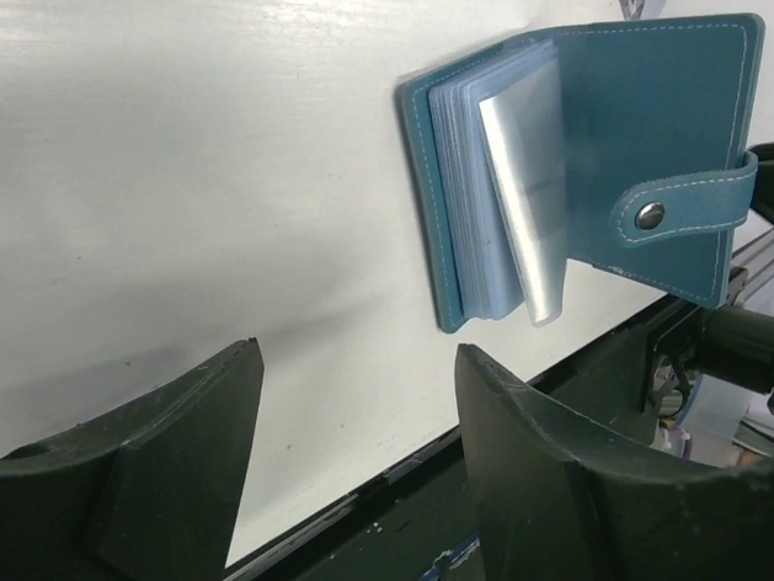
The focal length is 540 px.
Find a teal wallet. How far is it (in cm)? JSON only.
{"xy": [657, 81], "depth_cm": 17.9}
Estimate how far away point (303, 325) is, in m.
0.181
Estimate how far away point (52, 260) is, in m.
0.126
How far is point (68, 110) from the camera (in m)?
0.120
